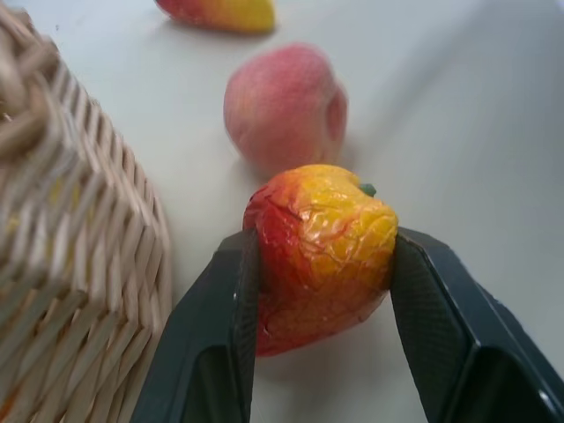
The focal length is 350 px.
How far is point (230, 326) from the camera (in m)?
0.063
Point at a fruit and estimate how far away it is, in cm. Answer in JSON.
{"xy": [321, 251], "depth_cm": 8.4}
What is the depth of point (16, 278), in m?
0.071
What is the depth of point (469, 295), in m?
0.065
